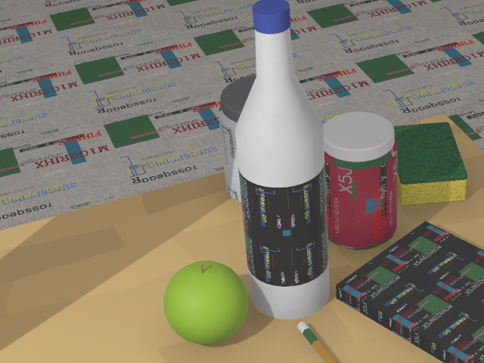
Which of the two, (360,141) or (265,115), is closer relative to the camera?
(265,115)

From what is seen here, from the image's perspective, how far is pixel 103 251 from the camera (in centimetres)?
113.3

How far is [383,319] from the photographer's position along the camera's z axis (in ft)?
3.29

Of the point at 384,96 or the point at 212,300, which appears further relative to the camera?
the point at 384,96

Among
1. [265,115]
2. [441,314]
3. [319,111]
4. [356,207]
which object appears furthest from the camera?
[319,111]

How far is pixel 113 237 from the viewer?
115.1cm

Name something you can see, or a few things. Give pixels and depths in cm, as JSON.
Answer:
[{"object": "jar", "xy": [360, 180], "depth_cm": 104.8}, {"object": "bottle", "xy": [282, 178], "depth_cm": 93.6}]

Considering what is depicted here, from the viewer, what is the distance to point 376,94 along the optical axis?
8.693 feet

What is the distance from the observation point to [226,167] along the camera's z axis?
46.06 inches

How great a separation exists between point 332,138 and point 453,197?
0.18 metres

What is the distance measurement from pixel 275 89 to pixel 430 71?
187.0 centimetres

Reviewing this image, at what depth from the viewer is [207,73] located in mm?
2794

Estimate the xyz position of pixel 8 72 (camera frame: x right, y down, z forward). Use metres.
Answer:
(-0.606, -0.282, 2.877)

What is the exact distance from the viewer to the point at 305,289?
1010 millimetres

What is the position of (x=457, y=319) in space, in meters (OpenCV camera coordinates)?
(0.192, 0.123, 0.985)

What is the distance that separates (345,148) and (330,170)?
0.03m

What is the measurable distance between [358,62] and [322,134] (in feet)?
6.14

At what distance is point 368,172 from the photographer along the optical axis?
104.4 centimetres
